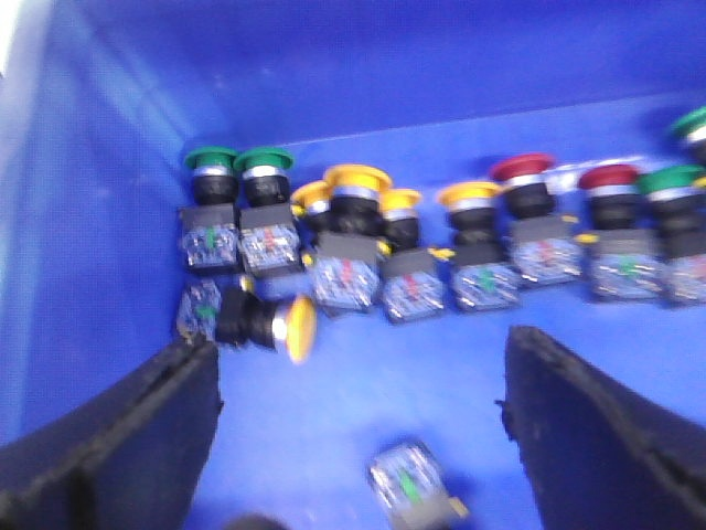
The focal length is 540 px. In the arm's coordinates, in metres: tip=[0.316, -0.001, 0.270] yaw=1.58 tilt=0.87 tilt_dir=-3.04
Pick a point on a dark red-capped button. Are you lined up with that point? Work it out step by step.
Dark red-capped button: pixel (616, 173)
Spot straight below the gripper: (377, 483)
Error right in the picture ≈ 0.136 m
Error up in the picture ≈ 0.160 m
Picture right, in the arm's axes = (cos(yaw), sin(yaw)) = (cos(1.58), sin(1.58)) = (-0.009, 1.000)
Picture up, in the arm's axes = (-sin(yaw), cos(yaw)) = (-1.000, -0.009)
Move = error right * picture right + error up * picture up = 0.136 * (-0.009, 1.000) + 0.160 * (-1.000, -0.009) = (-0.161, 0.135) m
Goal = tip + move = (0.316, -0.001) + (-0.161, 0.135) = (0.155, 0.134) m
Distance to move = sqrt((-0.161)^2 + 0.135^2) = 0.210 m
Lined up (within 0.02 m)? 0.210 >= 0.02, so no
